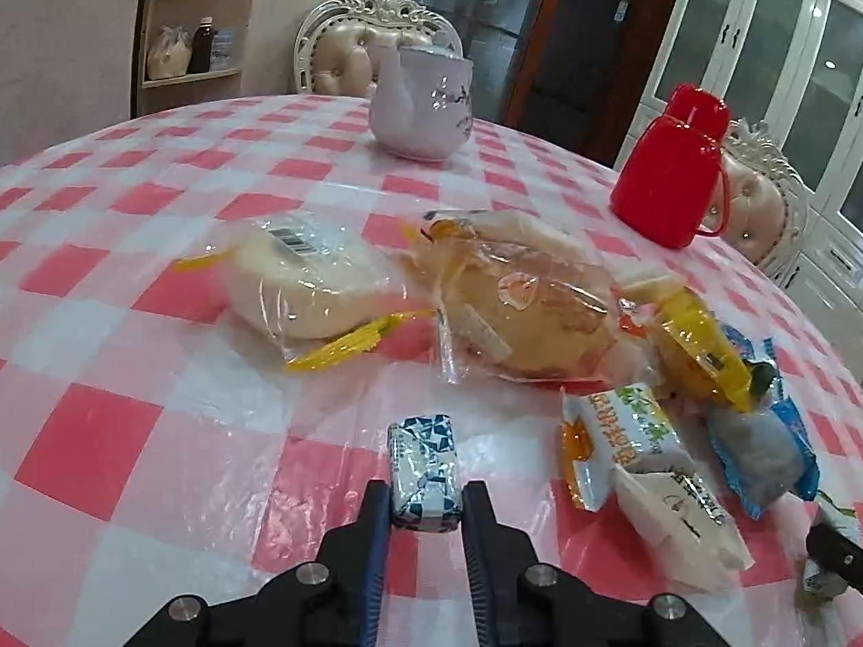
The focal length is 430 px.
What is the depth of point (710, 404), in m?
0.198
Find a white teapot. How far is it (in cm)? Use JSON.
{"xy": [422, 103], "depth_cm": 38.2}
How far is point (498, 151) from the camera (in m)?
0.577
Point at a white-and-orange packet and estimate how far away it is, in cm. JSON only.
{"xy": [624, 438], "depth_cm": 15.2}
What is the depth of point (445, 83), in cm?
37.8
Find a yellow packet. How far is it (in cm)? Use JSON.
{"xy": [703, 349], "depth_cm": 18.3}
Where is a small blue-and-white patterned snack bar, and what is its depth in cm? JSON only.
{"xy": [422, 472], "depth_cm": 11.9}
